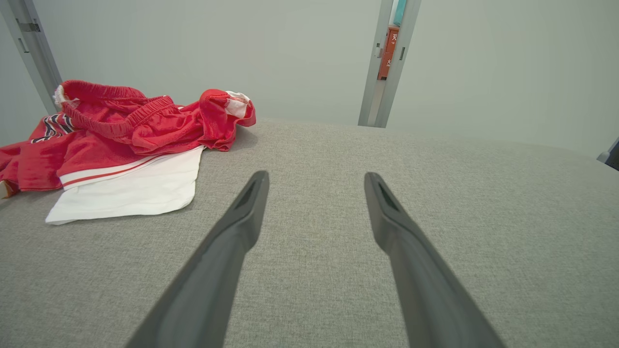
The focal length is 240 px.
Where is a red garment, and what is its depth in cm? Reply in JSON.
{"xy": [114, 127], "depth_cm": 26.5}
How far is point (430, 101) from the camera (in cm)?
75.3
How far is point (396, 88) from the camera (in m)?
0.73
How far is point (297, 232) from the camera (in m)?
0.23
